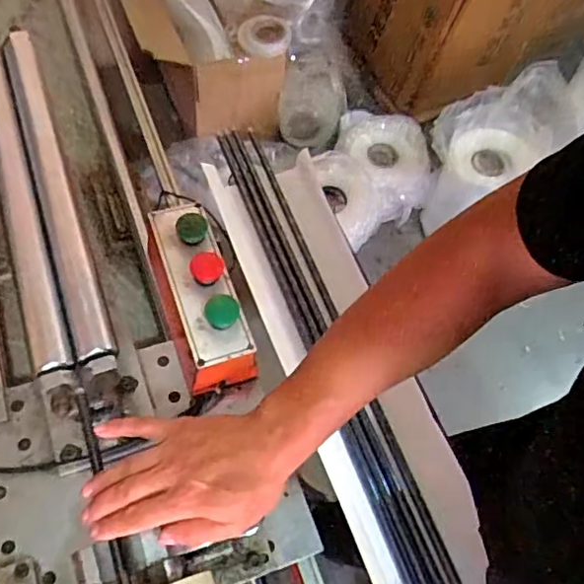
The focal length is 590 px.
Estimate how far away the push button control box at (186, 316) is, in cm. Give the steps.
Edges: (166, 207), (228, 385)
Actual size ~ 23.6 cm
Size in the image = sqrt((228 - 166)**2 + (385 - 207)**2) = 188 px
Distance = focal length * actual size / size in the image = 590 * 23.6 / 188 = 74.1 cm
